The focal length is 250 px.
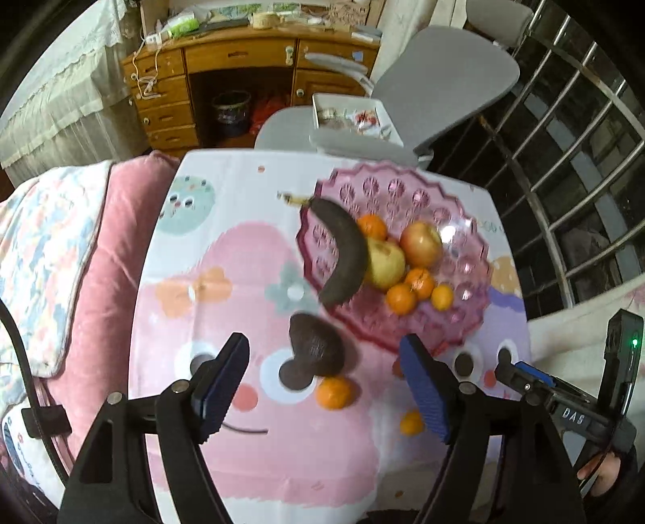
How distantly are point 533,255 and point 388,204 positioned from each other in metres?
0.431

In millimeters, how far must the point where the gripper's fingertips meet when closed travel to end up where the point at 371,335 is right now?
124

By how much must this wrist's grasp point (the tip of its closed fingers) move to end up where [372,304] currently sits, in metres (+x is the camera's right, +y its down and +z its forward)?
(0.065, 0.004, 0.175)

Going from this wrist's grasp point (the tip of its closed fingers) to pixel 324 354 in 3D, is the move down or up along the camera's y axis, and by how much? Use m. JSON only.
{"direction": "down", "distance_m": 0.048}

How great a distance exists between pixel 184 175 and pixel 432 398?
0.457 meters

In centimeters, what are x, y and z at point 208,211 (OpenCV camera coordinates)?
(-17.2, -9.4, 34.3)

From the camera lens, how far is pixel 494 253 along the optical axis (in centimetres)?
39.9

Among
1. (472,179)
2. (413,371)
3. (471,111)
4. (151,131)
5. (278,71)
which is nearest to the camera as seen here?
(413,371)

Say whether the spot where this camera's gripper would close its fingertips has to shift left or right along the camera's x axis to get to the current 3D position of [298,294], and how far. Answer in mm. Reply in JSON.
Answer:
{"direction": "left", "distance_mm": 29}

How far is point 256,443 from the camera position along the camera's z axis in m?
0.237

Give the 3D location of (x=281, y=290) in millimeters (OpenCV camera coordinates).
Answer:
(-50, 22, 315)

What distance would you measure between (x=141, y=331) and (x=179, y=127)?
1.220 meters

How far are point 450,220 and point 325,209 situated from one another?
21.0cm

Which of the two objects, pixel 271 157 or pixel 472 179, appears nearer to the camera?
pixel 271 157

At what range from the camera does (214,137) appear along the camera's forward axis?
1250 millimetres

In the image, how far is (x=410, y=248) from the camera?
0.310 meters

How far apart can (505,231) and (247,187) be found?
65.3 cm

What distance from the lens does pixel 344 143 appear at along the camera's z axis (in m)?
0.407

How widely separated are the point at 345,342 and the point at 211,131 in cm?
147.4

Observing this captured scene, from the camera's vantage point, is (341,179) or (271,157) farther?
(271,157)

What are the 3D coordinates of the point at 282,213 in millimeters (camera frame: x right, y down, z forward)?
(-57, -90, 360)

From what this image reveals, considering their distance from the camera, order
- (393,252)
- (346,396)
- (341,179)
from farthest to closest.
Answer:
(341,179)
(393,252)
(346,396)

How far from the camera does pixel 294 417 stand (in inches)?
10.13

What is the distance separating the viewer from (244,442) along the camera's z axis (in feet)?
0.775

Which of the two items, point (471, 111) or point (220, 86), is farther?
point (220, 86)

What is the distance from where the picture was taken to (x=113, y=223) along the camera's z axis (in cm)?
43.4

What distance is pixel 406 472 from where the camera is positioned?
0.240 m
